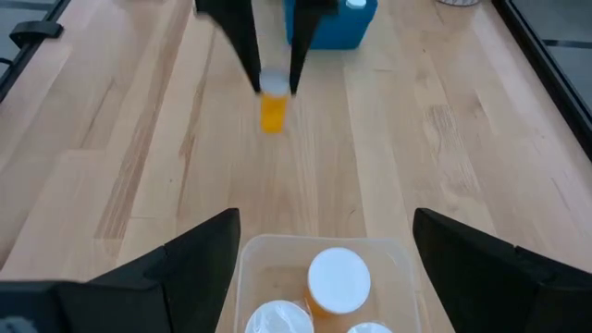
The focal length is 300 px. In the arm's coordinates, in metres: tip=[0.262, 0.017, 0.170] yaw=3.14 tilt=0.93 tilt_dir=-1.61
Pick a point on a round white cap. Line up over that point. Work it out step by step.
Round white cap: pixel (339, 282)
Going straight down, the gripper lands at: (305, 285)
Error right in the picture ≈ 0.024 m
Error up in the picture ≈ 0.002 m
Picture right, in the arm's axes = (cos(yaw), sin(yaw)) = (cos(3.14), sin(3.14)) = (-1.000, 0.002)
Picture up, in the arm's axes = (-sin(yaw), cos(yaw)) = (-0.002, -1.000)
Move = error right × picture right + error up × picture up = 0.024 × (-1.000, 0.002) + 0.002 × (-0.002, -1.000) = (-0.024, -0.002) m
Target = tip + move = (0.262, 0.017) + (-0.024, -0.002) = (0.238, 0.015) m
Distance to move = √((-0.024)² + (-0.002)²) = 0.024 m
Lined up before the move (within 0.02 m)? 0.024 ≥ 0.02, so no
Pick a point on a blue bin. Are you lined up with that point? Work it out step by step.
Blue bin: pixel (342, 28)
Going straight down, the gripper lands at: (305, 285)
Error right in the picture ≈ 0.057 m
Error up in the picture ≈ 0.341 m
Picture right, in the arm's axes = (cos(yaw), sin(yaw)) = (cos(3.14), sin(3.14)) = (-1.000, 0.002)
Picture up, in the arm's axes = (-sin(yaw), cos(yaw)) = (-0.002, -1.000)
Move = error right × picture right + error up × picture up = 0.057 × (-1.000, 0.002) + 0.341 × (-0.002, -1.000) = (-0.058, -0.341) m
Target = tip + move = (0.262, 0.017) + (-0.058, -0.341) = (0.204, -0.324) m
Distance to move = √((-0.058)² + (-0.341)²) = 0.346 m
Lined up (within 0.02 m)? 0.346 ≥ 0.02, so no
